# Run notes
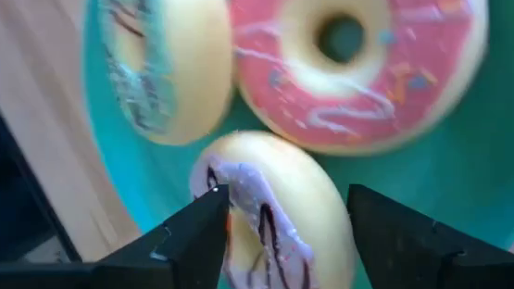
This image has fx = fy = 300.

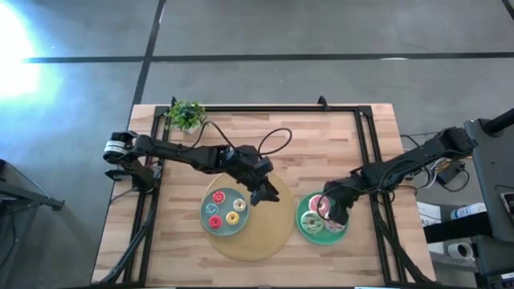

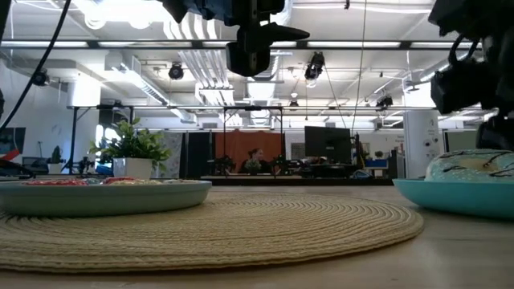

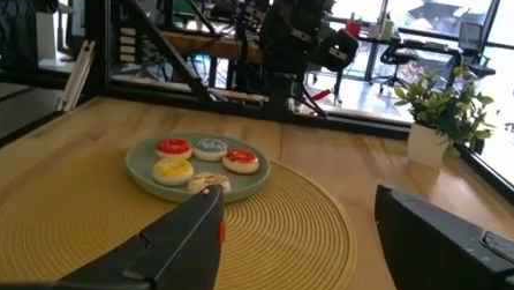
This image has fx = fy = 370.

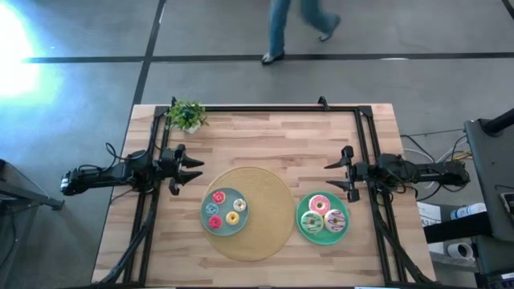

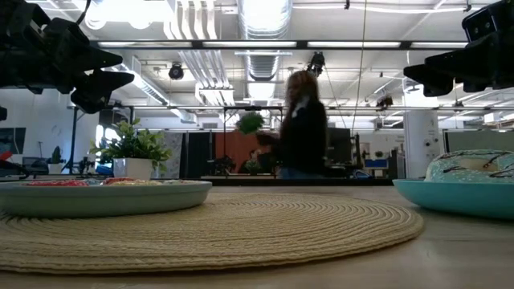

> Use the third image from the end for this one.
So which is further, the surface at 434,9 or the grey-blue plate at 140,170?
The surface at 434,9.
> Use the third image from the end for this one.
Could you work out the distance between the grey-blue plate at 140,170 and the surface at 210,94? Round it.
~0.32 m.
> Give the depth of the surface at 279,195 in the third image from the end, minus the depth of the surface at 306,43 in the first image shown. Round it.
0.37 m.
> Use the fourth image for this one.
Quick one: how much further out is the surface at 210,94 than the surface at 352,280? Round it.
~0.41 m.
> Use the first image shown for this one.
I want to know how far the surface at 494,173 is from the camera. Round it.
~0.10 m.
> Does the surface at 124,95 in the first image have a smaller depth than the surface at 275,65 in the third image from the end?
Yes.
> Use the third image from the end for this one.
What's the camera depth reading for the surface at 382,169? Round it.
~0.60 m.
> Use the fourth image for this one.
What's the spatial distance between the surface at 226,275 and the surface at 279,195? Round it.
~0.16 m.
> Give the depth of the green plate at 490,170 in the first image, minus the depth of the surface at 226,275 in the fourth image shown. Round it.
-0.24 m.
